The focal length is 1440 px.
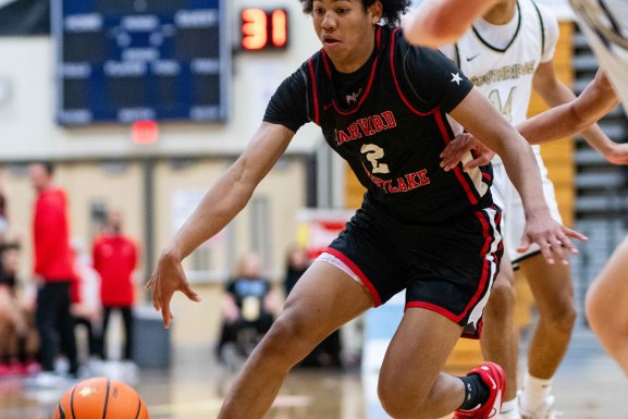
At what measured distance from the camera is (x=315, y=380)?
45.3 feet

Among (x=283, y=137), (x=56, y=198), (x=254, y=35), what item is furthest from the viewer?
(x=254, y=35)

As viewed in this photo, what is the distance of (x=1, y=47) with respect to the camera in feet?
65.5

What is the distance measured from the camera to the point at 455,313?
478 cm

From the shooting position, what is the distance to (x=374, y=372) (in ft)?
43.8

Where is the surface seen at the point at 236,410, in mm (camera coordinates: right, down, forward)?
(-254, 661, 4725)

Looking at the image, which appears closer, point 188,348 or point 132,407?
point 132,407

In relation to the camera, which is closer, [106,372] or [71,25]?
[106,372]

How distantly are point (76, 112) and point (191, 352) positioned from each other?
361cm

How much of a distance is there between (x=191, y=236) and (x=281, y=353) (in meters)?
0.52

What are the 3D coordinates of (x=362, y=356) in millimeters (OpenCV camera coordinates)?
(524, 1573, 15395)

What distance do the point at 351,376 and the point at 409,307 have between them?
9825 mm

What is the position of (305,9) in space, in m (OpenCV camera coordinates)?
(-0.03, -0.67, 4.85)

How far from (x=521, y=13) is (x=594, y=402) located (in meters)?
4.89

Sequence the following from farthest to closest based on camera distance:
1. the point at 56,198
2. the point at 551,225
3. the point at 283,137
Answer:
the point at 56,198 → the point at 283,137 → the point at 551,225

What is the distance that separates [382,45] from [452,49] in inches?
47.5

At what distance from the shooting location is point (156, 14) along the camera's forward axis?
63.0 ft

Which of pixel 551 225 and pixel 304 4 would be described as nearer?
pixel 551 225

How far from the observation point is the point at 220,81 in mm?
19309

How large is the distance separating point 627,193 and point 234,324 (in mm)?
5250

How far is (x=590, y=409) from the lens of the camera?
9.37 meters

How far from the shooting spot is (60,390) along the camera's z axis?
13544mm

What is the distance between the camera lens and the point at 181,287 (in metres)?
4.59
